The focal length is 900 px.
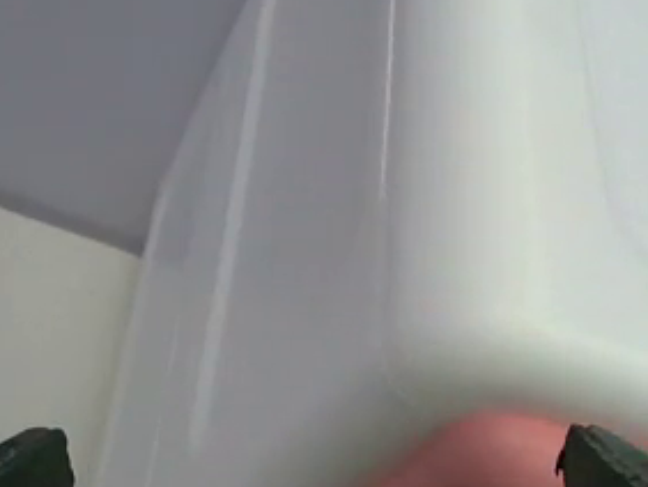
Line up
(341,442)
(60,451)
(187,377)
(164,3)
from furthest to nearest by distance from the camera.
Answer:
(164,3) → (187,377) → (341,442) → (60,451)

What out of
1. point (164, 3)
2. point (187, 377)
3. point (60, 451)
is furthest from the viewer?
point (164, 3)

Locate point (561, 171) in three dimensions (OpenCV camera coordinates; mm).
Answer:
(55, -16, 208)

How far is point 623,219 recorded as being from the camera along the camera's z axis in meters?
0.210

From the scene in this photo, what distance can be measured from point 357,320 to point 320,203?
2.73 inches

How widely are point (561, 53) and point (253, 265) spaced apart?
0.132 metres

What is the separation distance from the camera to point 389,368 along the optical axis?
18.7 cm

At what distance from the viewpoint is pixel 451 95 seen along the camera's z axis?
0.217 m

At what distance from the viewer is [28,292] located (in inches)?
26.26

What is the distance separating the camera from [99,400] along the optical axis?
25.13 inches

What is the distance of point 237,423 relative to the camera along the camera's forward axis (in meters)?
0.266

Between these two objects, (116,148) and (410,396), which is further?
(116,148)

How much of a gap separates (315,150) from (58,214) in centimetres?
46.0

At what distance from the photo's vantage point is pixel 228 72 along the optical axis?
0.529 meters

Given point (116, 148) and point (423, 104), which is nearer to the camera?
point (423, 104)

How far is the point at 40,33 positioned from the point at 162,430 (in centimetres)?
30.9

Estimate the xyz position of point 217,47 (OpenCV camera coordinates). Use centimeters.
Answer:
(-6.5, -11.9, 57.1)

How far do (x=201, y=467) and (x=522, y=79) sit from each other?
0.517ft

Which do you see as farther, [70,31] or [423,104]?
[70,31]

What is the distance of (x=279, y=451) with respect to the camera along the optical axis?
0.738ft

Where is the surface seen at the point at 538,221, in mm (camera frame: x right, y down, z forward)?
(46, -4, 193)

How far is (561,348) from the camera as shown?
6.92 inches

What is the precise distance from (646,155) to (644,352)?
2.59 inches
